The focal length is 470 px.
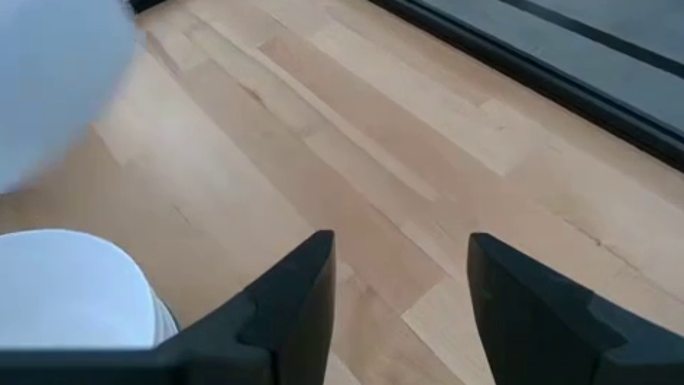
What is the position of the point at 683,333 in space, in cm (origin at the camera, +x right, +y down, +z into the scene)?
(21.6, 9.0, 28.3)

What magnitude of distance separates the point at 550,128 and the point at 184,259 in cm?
32.5

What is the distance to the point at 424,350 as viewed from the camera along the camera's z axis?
0.305 m

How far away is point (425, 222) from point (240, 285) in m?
0.147

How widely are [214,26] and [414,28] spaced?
0.244 m

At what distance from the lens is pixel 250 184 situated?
1.359ft

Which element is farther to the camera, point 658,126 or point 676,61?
point 676,61

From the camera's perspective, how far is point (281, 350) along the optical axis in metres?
0.062

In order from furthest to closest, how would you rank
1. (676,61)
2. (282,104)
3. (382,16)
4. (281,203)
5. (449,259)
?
(676,61)
(382,16)
(282,104)
(281,203)
(449,259)

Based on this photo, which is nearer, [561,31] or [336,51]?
[336,51]

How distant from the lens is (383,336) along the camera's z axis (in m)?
0.315

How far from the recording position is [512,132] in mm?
402

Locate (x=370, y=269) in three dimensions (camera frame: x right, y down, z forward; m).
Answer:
(0.022, 0.057, 0.346)

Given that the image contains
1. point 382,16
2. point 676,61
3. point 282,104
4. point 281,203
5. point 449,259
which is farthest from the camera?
point 676,61

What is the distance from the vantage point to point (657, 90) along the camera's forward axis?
1.539m

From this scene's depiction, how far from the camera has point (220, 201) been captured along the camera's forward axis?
16.03 inches

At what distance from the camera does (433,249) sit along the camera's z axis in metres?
0.347

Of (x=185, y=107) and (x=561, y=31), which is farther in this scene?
(x=561, y=31)

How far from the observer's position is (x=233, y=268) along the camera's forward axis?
0.366 m

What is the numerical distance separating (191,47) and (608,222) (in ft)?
1.559

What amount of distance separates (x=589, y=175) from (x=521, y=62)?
0.131m

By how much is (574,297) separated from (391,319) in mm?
260

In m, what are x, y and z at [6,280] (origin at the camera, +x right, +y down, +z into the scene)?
(-0.183, 0.048, 0.269)
